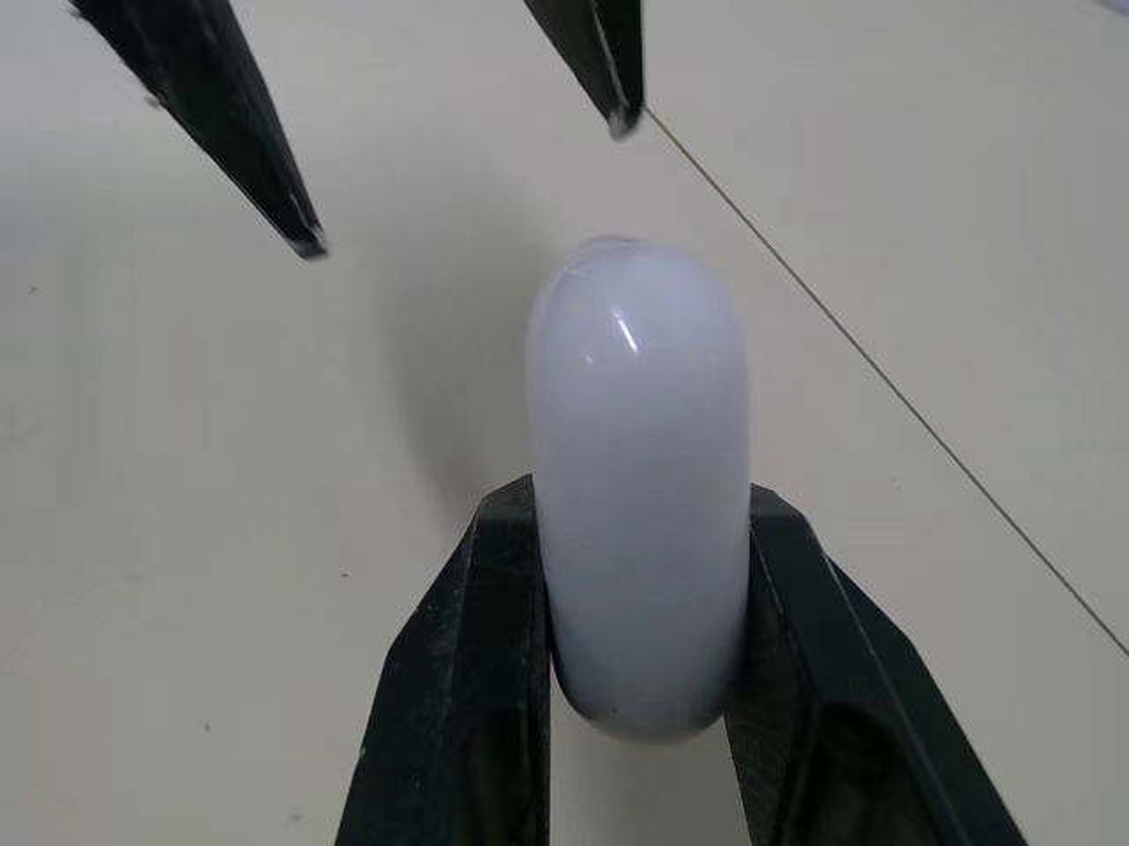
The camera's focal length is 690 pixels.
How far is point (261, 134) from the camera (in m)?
0.089
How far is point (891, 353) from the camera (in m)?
0.249
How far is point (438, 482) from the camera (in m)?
0.194
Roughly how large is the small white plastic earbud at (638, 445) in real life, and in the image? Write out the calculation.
Physical span ≈ 5.1 cm
Edges: (631, 241), (650, 737)
Span in pixels = √((650 − 631)² + (737 − 241)²) = 496 px
